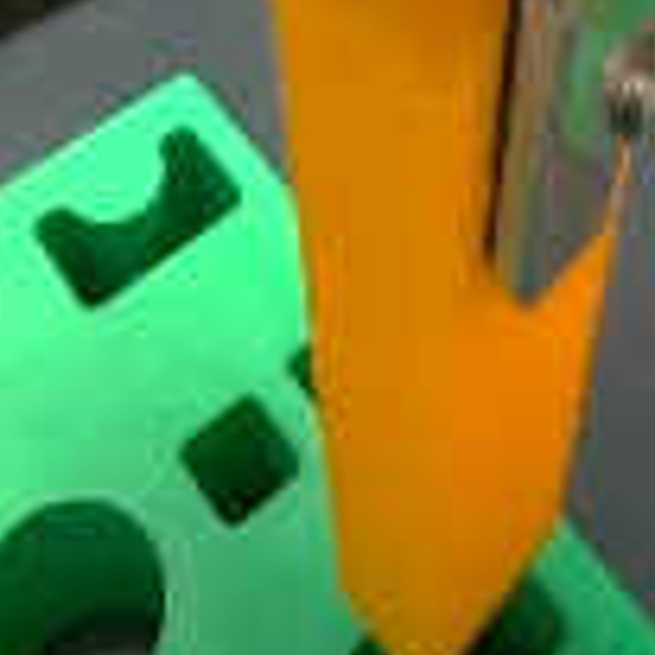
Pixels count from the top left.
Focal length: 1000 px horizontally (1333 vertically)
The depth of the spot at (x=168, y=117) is 0.360 meters.
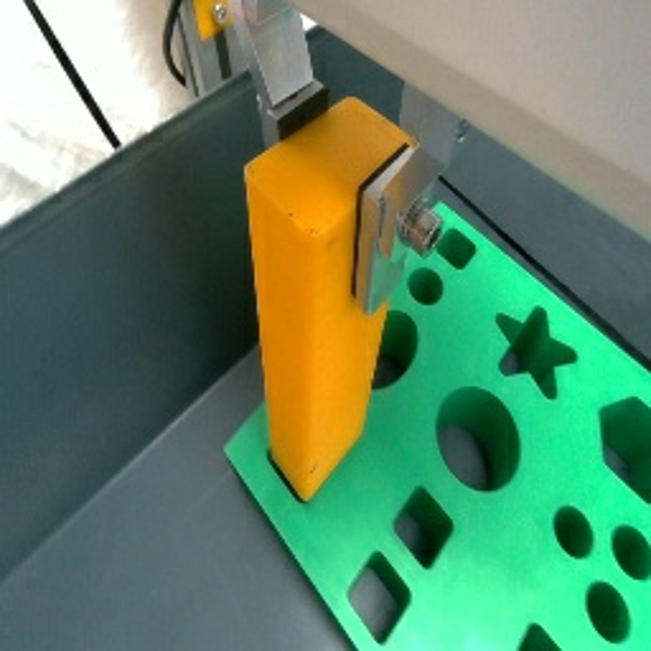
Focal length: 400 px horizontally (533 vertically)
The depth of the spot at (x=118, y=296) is 0.246 meters.
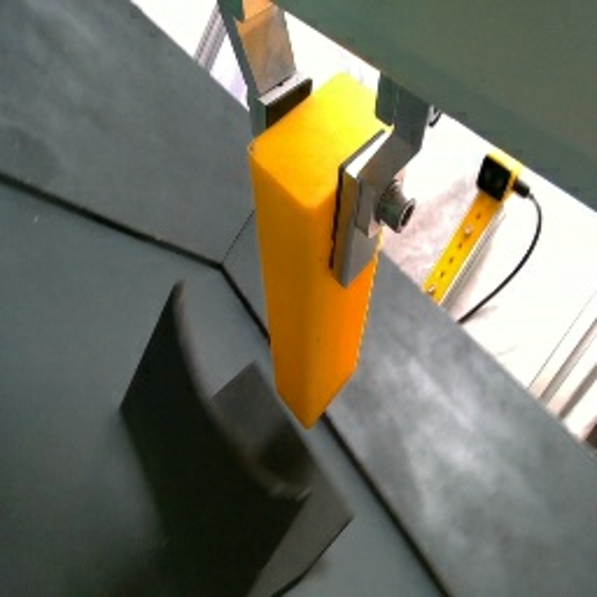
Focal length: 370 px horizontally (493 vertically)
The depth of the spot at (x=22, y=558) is 0.144 meters.
